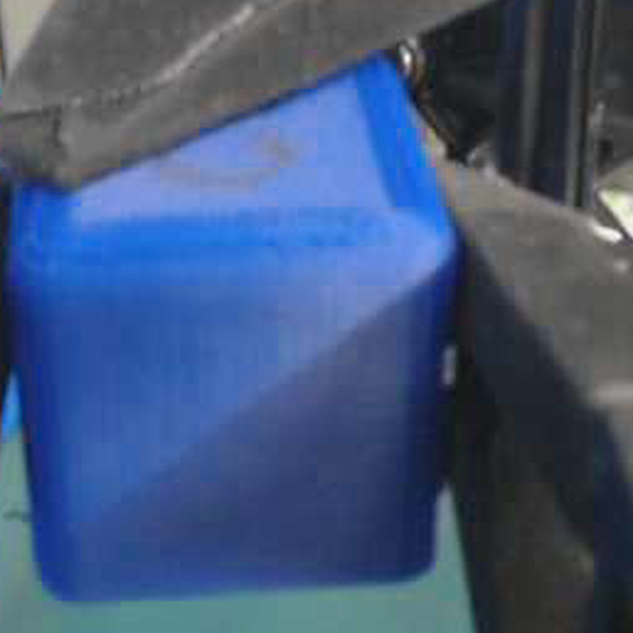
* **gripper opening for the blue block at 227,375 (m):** 0.03
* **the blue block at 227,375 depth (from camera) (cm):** 13
